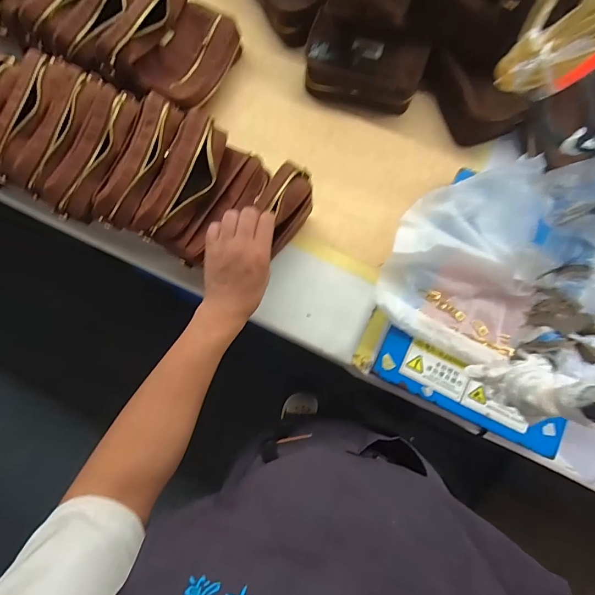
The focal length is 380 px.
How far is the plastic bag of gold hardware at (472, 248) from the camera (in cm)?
52.9
